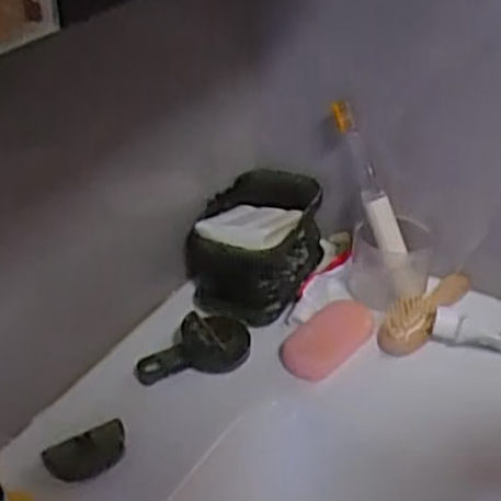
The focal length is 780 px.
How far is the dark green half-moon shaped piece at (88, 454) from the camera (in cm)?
55.8
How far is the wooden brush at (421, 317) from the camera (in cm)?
70.5
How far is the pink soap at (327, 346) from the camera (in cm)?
65.5
